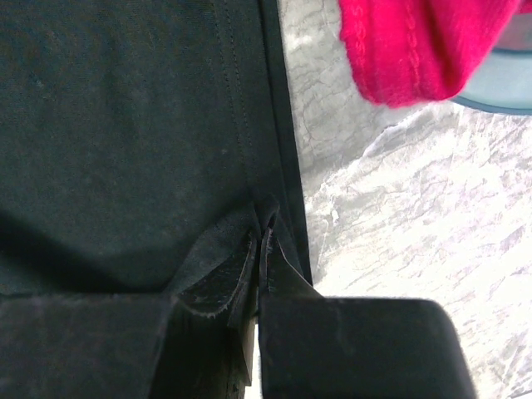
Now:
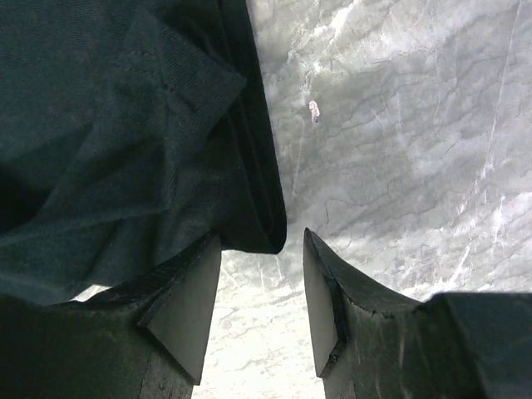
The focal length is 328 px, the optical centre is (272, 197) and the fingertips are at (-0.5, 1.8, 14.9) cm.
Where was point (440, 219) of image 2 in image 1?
[411, 272]
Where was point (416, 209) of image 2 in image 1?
[396, 268]
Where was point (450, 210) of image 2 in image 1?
[417, 266]
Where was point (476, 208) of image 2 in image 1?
[432, 263]
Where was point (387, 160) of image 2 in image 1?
[379, 241]
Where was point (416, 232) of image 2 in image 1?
[396, 282]
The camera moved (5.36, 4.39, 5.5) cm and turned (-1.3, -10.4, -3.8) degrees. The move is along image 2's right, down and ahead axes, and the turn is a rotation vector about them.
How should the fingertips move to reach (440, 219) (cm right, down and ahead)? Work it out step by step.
Match in image 1: (411, 272)
Lens distortion: small
Corrected for the turn = (411, 272) rotated by (1.3, 10.4, 3.8) degrees = (481, 283)
Parallax in y = 283 - 219 = 64 px
Pixels from centre = 283 - 197 = 86 px
Depth = (focal length · move down - pixels from centre · move ahead) / parallax = (328 · 4.39 - 86 · 5.5) / 64 = (1439.92 - 473) / 64 = 966.92 / 64 = 15.1 cm
Right of the camera = (x - centre x) · depth / focal length = (440 - 272) · 15.1 / 328 = 7.7 cm
Down from the camera = (y - centre y) · depth / focal length = (219 - 197) · 15.1 / 328 = 1.0 cm
Offset = (right, down, depth) - fingertips = (7.7, 1.0, 15.1) - (-0.5, 1.8, 14.9) = (8.2, -0.8, 0.2) cm
Would the fingertips close on that exact spot? no
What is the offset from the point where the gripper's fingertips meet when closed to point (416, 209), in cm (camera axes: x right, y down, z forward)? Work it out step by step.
Match in image 1: (396, 268)
Lens distortion: small
Corrected for the turn = (396, 268) rotated by (1.3, 10.4, 3.8) degrees = (464, 277)
Parallax in y = 277 - 209 = 68 px
Pixels from centre = 277 - 197 = 80 px
Depth = (focal length · move down - pixels from centre · move ahead) / parallax = (328 · 4.39 - 80 · 5.5) / 68 = (1439.92 - 440) / 68 = 999.92 / 68 = 14.7 cm
Right of the camera = (x - centre x) · depth / focal length = (416 - 272) · 14.7 / 328 = 6.5 cm
Down from the camera = (y - centre y) · depth / focal length = (209 - 197) · 14.7 / 328 = 0.5 cm
Offset = (right, down, depth) - fingertips = (6.5, 0.5, 14.7) - (-0.5, 1.8, 14.9) = (7.0, -1.3, -0.2) cm
Would the fingertips close on that exact spot? no
